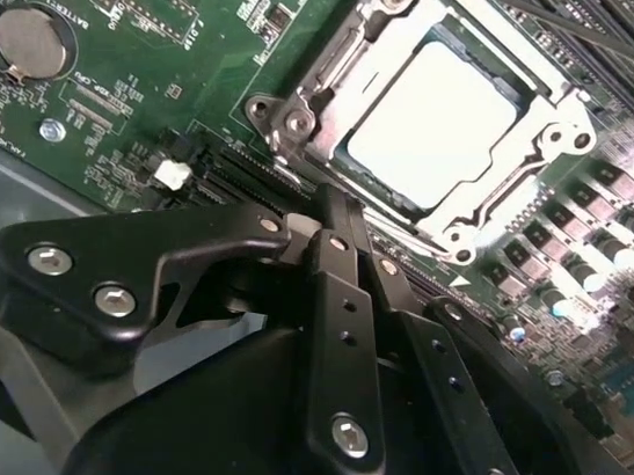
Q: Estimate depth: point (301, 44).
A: 14.2 centimetres or so.
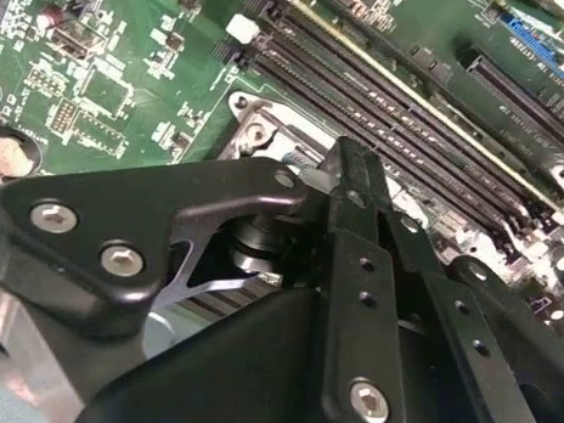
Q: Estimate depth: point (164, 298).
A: 9.7 centimetres or so.
